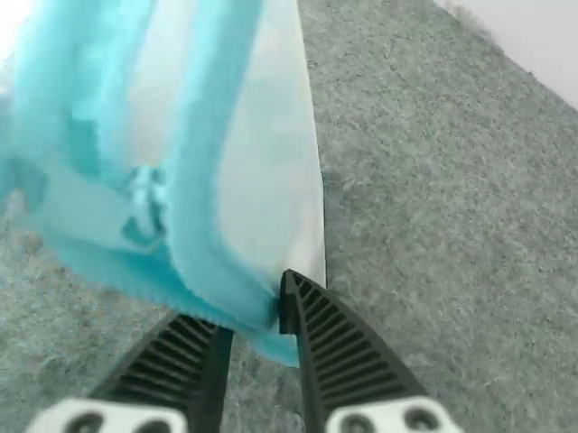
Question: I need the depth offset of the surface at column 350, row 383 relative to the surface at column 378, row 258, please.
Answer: about -18.0 centimetres

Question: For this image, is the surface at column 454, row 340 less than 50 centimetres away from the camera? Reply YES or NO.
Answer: YES

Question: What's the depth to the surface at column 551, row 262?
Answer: about 28.8 centimetres

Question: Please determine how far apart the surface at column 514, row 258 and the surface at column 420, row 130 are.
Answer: about 11.5 centimetres

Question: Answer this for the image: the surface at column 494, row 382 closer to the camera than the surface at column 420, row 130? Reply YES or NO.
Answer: YES

